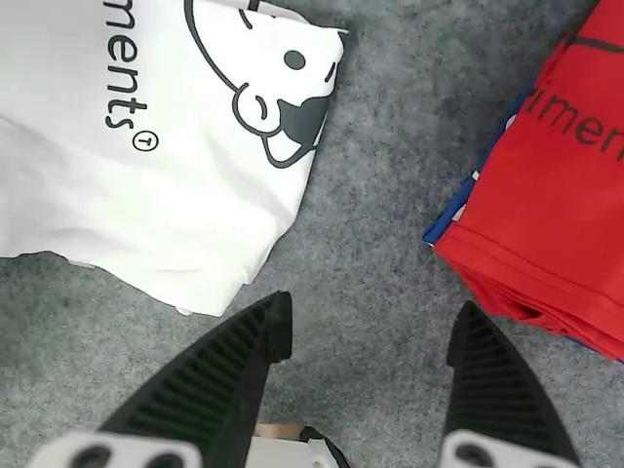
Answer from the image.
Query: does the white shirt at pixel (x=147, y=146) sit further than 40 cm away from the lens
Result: no
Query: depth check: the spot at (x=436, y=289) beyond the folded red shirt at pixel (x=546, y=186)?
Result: yes
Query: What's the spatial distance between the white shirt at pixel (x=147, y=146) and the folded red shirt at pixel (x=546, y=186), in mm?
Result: 197 mm
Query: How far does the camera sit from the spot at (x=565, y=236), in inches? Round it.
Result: 8 in
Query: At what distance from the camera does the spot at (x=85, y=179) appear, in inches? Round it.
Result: 9 in
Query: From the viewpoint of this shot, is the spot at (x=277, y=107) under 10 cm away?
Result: no
